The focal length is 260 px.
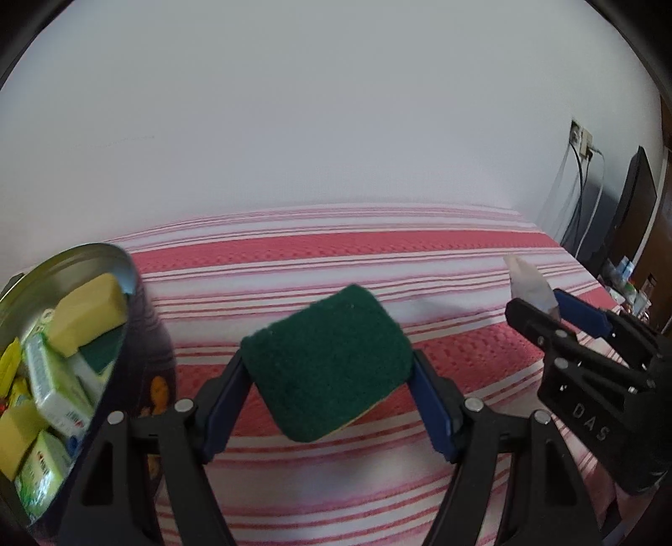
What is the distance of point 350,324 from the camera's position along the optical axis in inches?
4.47

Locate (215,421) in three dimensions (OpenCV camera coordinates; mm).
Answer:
(-36, 43, 67)

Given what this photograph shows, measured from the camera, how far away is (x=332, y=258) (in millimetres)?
262

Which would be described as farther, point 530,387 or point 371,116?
point 371,116

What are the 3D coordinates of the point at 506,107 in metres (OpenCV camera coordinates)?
(0.335, -0.336, 0.314)

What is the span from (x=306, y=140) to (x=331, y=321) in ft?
0.955

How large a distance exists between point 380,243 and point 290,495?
25.8 cm

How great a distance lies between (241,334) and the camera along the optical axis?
18.2 centimetres

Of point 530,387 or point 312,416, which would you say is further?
point 530,387

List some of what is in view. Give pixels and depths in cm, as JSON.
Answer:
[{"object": "green-and-yellow scouring sponge", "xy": [327, 363], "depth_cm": 10.2}, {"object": "packet", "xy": [531, 285], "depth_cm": 11.8}, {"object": "round metal tin", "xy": [139, 303], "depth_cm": 11.5}]

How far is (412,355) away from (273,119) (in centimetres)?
32.2

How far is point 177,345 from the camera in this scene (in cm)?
16.8

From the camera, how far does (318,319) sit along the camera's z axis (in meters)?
0.115

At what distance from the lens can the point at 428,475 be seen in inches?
4.24

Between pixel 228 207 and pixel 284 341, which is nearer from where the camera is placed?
pixel 284 341

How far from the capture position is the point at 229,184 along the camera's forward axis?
325mm

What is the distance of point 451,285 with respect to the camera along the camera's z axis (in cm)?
23.8

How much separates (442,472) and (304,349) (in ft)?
0.359
